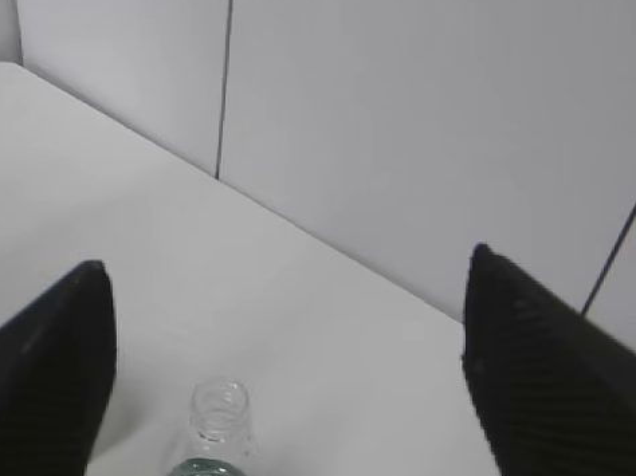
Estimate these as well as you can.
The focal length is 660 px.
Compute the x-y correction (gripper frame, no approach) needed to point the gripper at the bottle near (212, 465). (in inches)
Left 1.5 in / down 8.4 in.
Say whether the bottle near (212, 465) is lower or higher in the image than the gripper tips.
Lower.
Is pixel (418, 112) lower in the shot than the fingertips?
No.
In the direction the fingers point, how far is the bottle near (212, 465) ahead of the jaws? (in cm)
14.9 cm.
